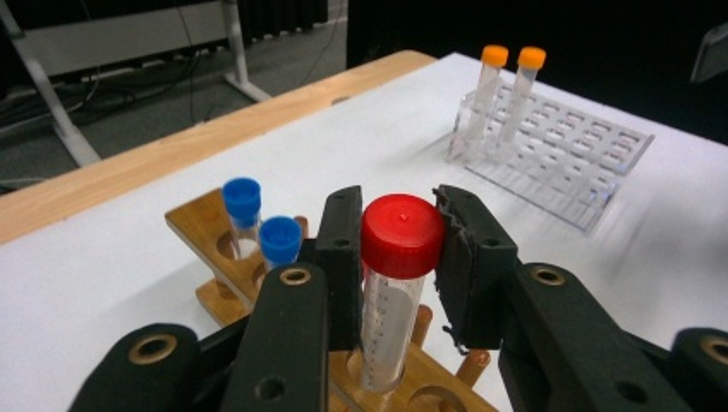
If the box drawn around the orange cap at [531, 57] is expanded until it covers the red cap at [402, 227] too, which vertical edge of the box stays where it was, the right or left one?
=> right
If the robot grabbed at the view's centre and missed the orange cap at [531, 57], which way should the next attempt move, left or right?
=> right
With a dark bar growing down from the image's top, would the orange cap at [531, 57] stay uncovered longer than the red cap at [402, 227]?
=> no
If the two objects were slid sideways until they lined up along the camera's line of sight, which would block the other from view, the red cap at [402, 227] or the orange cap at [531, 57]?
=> the red cap
